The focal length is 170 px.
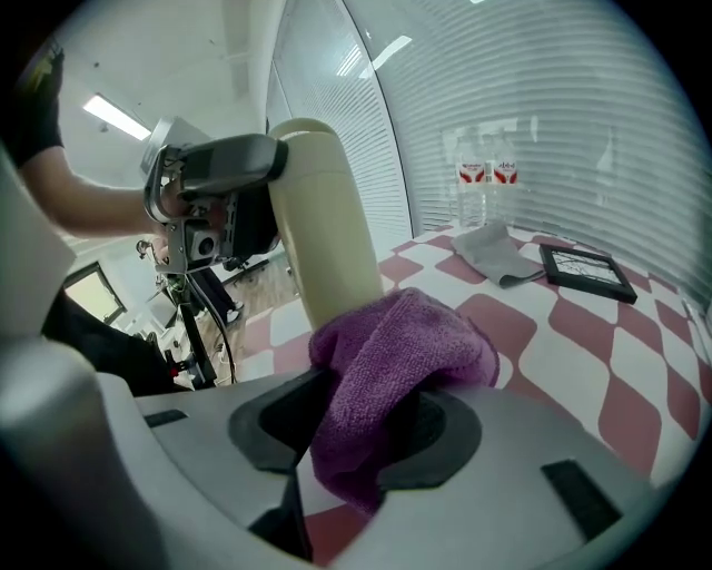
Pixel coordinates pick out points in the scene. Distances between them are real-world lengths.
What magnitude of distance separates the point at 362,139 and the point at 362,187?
9.53 inches

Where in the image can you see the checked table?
(624, 367)

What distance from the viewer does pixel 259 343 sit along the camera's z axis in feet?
0.715

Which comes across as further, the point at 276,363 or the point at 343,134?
the point at 343,134

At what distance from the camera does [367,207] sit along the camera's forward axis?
0.866 metres

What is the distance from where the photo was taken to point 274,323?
0.821ft

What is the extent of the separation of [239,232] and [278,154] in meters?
0.115

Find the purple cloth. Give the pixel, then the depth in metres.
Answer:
(401, 356), 0.072 metres

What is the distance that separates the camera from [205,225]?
0.127m

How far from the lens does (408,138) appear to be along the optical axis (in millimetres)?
450

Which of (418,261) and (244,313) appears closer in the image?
(418,261)

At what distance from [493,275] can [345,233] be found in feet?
0.723

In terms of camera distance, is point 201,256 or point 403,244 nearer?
point 201,256

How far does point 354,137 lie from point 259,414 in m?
0.933

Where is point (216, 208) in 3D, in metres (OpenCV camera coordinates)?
(-0.142, -0.076, 0.136)

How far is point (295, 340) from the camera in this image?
8.15 inches

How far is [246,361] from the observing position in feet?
0.639

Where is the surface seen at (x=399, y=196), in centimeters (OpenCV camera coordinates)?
(18.1, -34.5, 62.1)

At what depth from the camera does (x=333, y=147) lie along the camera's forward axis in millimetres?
85
